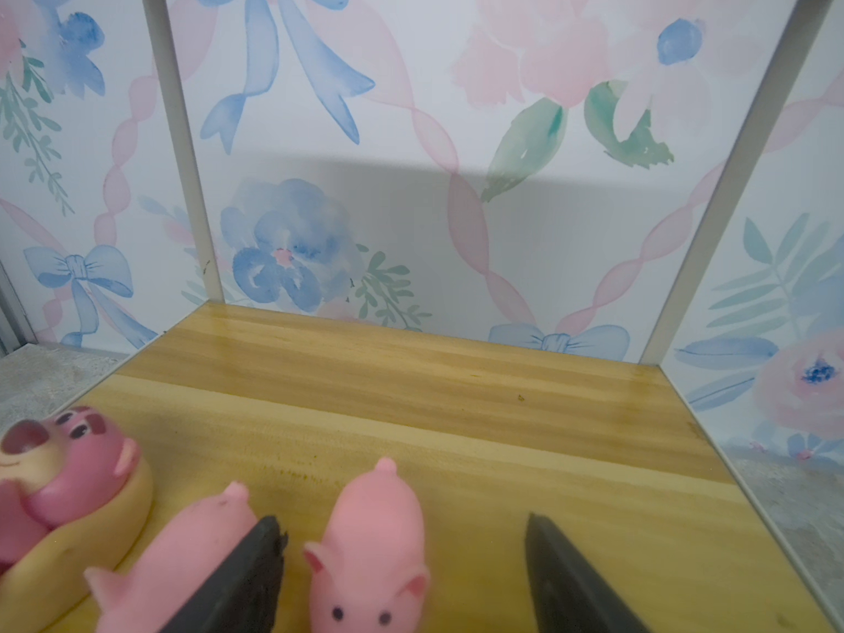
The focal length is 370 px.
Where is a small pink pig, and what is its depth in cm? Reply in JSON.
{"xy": [370, 562], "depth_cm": 9.4}
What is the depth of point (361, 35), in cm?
30.3
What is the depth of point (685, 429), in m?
0.177
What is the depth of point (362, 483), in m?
0.114
